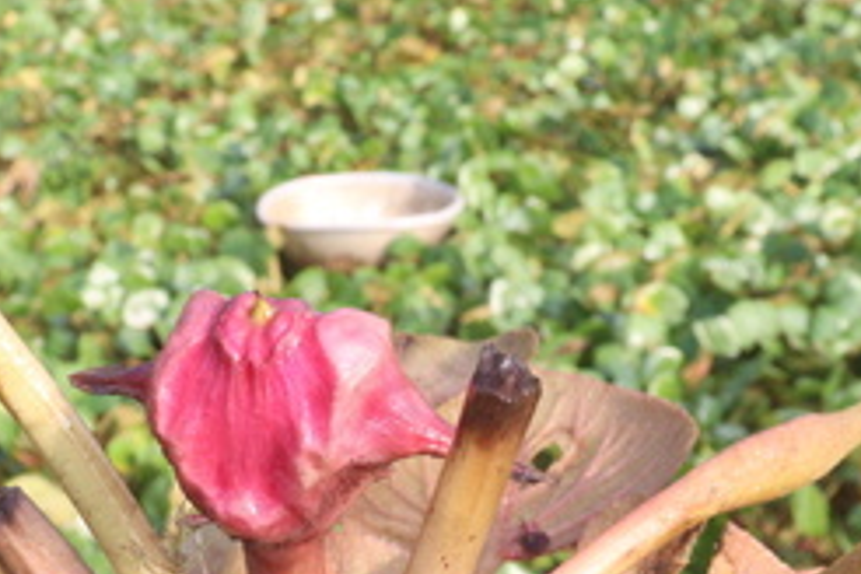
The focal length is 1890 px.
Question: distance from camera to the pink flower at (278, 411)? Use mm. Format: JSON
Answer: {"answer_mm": 192}

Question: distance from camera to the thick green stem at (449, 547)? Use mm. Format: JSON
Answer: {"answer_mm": 188}

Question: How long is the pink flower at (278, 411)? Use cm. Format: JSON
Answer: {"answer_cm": 3.9}

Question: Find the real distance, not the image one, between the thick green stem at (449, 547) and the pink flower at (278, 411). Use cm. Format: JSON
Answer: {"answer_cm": 2.2}

